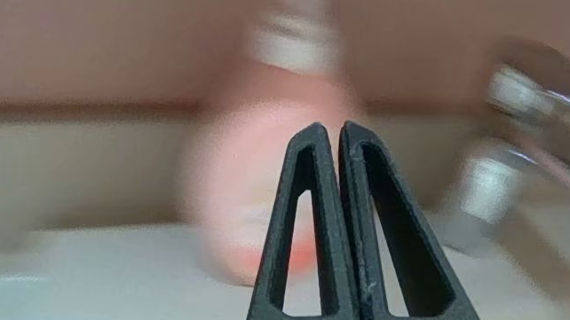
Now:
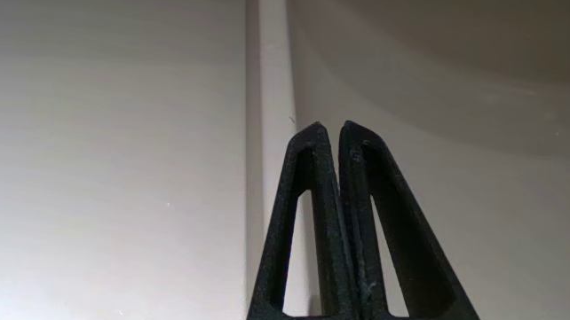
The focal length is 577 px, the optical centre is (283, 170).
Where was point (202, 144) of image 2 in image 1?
out of view
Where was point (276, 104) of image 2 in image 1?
out of view
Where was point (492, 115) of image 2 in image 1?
out of view
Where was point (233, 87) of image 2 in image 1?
out of view
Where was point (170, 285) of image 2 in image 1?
out of view
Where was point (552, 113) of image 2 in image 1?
out of view
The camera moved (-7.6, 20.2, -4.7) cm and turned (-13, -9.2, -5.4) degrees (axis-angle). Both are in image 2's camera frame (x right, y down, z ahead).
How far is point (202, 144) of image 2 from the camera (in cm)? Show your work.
In image 1: out of view, so can't triangulate
Estimated depth ≈ 32.8 cm
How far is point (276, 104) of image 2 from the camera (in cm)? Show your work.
In image 1: out of view, so can't triangulate
Estimated depth ≈ 26.3 cm
